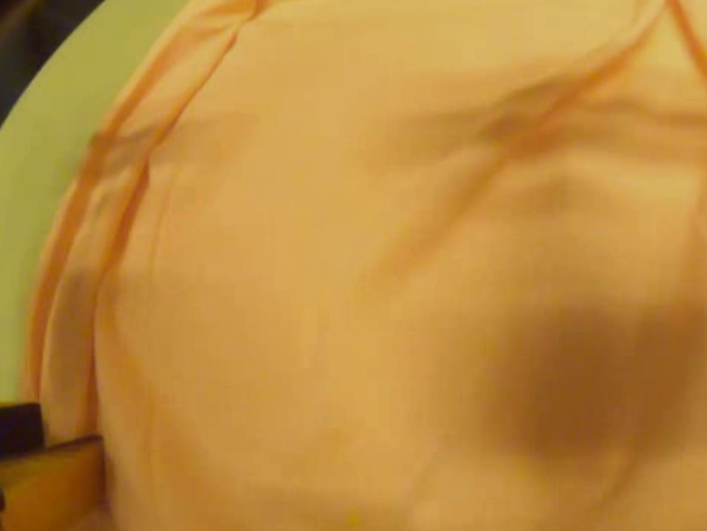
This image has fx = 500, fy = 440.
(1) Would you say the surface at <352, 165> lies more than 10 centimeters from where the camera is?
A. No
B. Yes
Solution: B. Yes
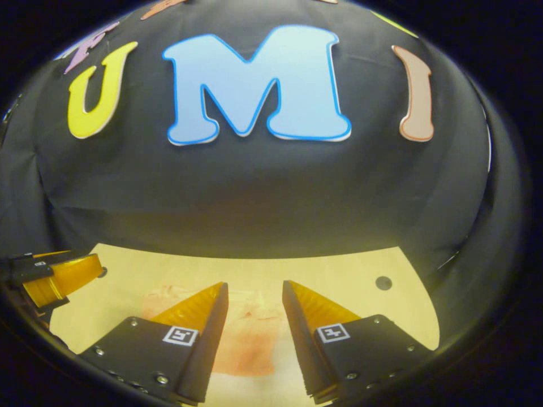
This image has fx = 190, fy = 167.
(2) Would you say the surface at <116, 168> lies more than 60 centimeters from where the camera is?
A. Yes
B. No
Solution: B. No
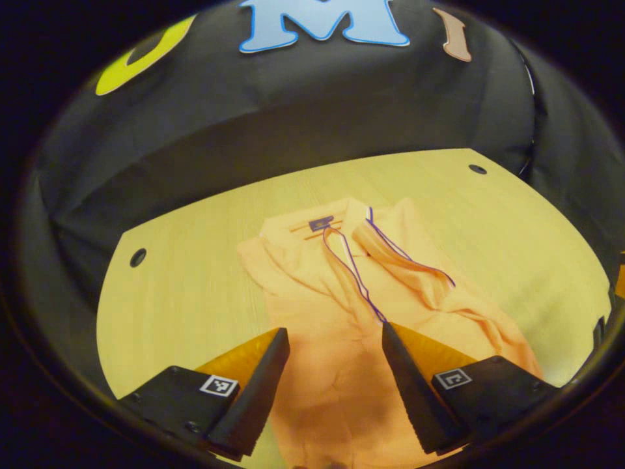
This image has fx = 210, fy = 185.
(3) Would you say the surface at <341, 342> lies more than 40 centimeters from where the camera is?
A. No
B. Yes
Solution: A. No
